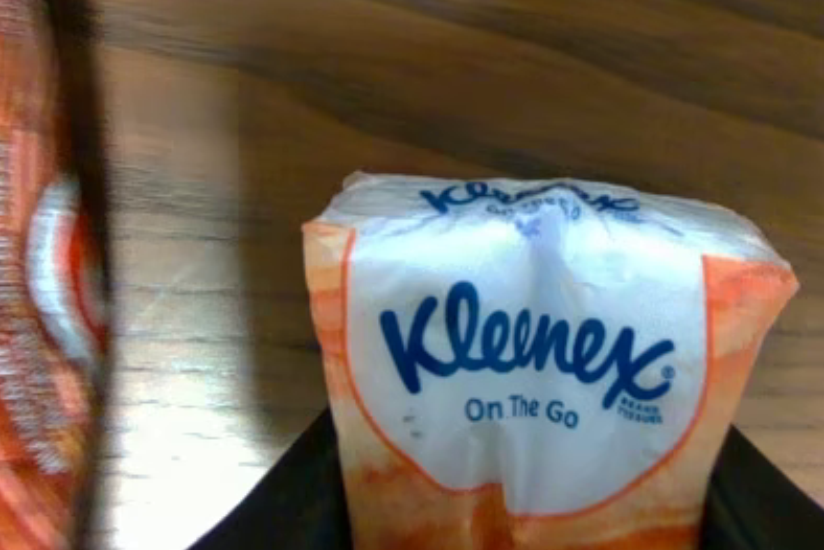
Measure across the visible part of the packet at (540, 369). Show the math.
Physical size ≈ 4.2 cm
Opposite edges: (325, 369), (749, 369)
Apparent size = 749 - 325 = 424 px
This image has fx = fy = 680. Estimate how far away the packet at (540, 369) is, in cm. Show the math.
Distance = focal length * physical size / apparent size = 680 * 4.2 / 424 = 6.7 cm
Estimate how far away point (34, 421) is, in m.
0.083
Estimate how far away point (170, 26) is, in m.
0.088
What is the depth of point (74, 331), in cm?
8.7
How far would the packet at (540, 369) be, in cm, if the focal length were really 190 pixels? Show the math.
Distance = focal length * physical size / apparent size = 190 * 4.2 / 424 = 1.9 cm
